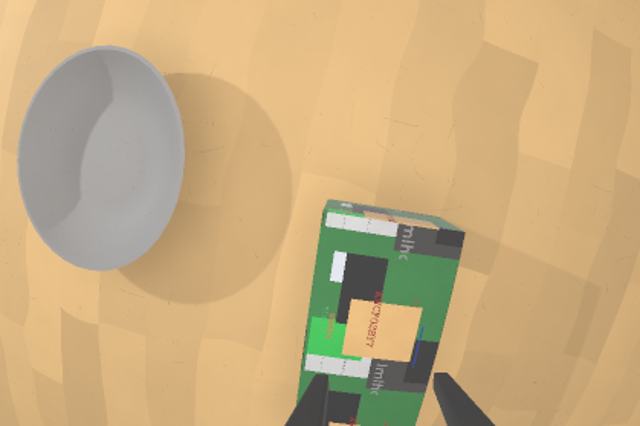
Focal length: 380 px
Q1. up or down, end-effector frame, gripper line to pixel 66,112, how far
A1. 5.0 in up

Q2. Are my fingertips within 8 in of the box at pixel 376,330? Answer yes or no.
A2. yes

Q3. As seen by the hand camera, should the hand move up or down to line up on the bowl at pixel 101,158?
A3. up

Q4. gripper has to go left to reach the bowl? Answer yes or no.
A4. yes

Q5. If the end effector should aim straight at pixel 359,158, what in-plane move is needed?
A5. 0.2 in left, 3.3 in up

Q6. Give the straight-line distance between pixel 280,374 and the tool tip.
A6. approximately 7.0 in

